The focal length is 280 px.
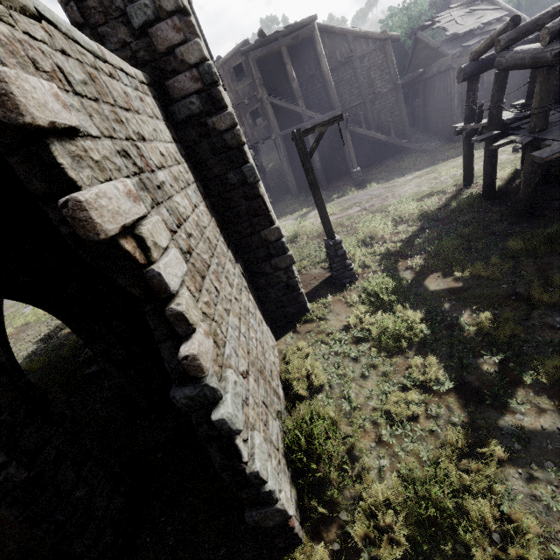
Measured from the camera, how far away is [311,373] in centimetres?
682

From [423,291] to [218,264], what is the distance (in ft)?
21.0

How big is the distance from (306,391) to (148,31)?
8.07m

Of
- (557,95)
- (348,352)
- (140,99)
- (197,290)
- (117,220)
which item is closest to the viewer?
(117,220)

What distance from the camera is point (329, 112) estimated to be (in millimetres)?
20266

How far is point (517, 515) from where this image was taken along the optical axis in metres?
3.77

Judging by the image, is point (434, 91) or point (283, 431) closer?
point (283, 431)

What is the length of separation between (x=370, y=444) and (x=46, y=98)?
642 cm

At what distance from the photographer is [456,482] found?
169 inches

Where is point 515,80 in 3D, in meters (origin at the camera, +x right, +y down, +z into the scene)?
(16.30, -13.76, 19.36)

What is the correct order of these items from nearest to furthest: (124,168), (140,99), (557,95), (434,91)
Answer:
(124,168), (140,99), (557,95), (434,91)

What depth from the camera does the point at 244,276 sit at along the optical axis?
7.38m

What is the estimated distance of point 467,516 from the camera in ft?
12.7

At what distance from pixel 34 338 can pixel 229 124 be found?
1454 cm

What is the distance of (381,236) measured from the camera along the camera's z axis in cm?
1259

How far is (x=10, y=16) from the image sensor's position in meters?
2.25

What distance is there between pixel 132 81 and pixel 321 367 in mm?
6884

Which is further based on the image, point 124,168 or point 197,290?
point 197,290

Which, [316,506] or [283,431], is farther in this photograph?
[283,431]

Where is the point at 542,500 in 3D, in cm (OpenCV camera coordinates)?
(367, 308, 392)

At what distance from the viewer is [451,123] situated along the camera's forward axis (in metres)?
20.8

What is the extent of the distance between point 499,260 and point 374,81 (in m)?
19.5

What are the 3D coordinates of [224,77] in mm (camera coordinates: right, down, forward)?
(-3854, -14051, 19422)
